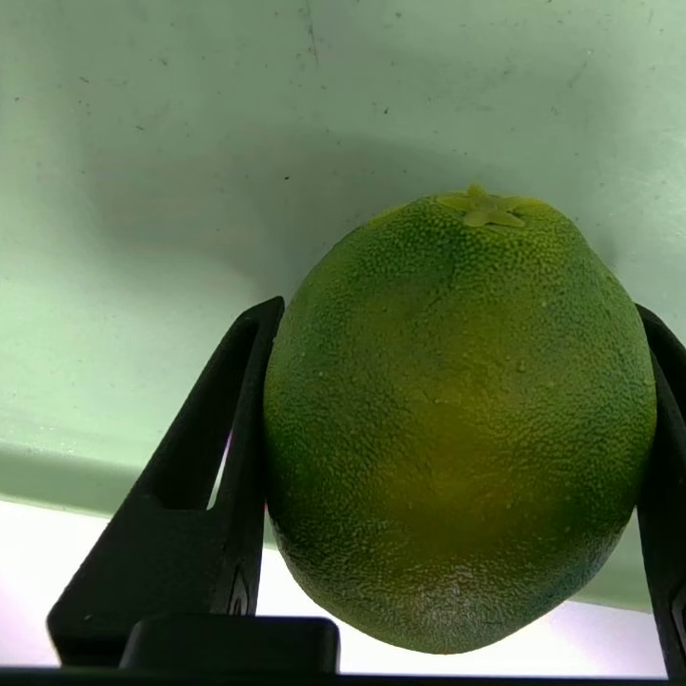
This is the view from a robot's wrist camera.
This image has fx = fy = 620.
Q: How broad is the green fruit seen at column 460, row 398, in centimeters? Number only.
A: 5.7
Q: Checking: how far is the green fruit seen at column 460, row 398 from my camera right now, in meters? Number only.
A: 0.082
